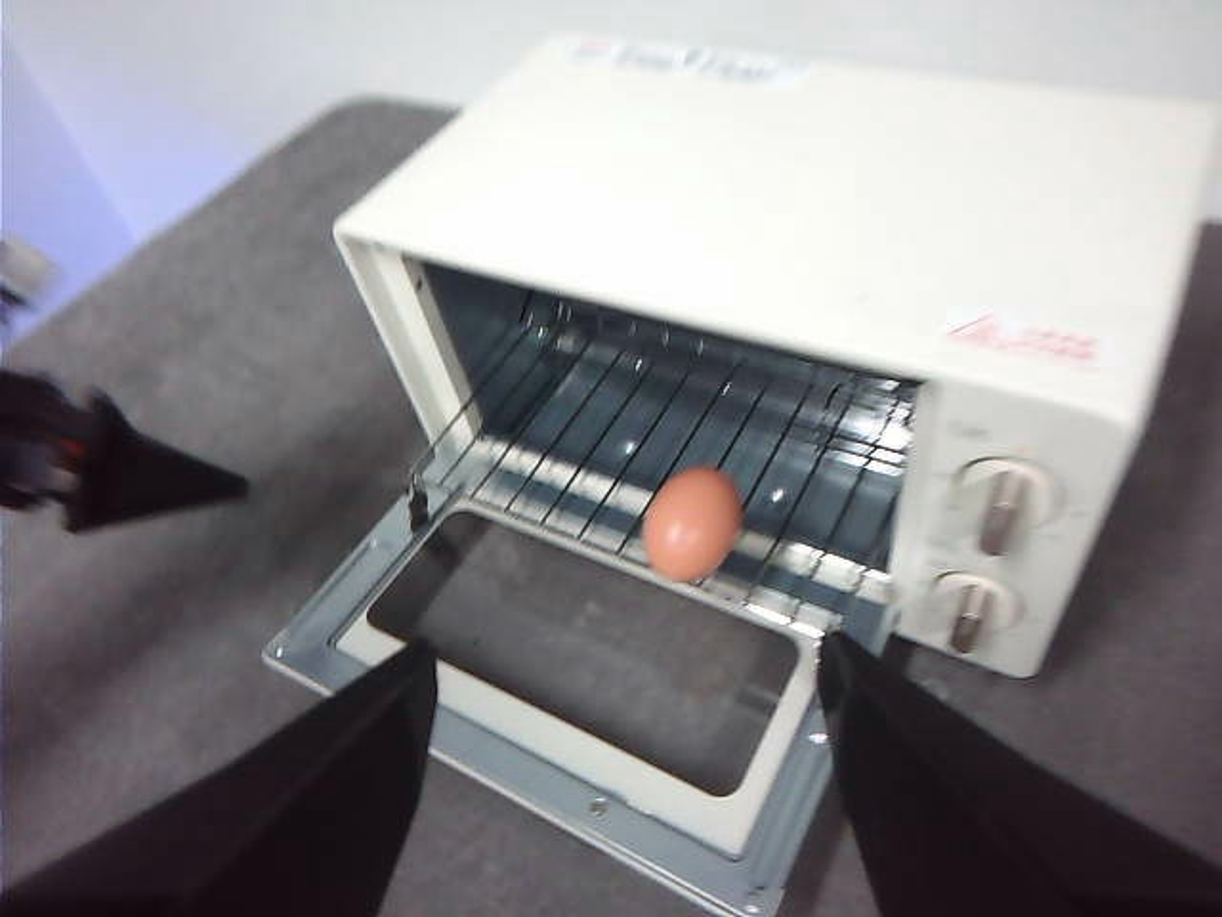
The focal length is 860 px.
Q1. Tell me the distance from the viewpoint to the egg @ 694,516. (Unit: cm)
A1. 41.2 centimetres

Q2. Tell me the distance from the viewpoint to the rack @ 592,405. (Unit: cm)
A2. 58.1 centimetres

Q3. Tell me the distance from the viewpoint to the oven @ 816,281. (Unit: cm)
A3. 34.4 centimetres

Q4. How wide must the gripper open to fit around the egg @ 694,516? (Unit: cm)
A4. 4.5 centimetres

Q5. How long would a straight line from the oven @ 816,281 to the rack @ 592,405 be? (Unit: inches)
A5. 10.2 inches

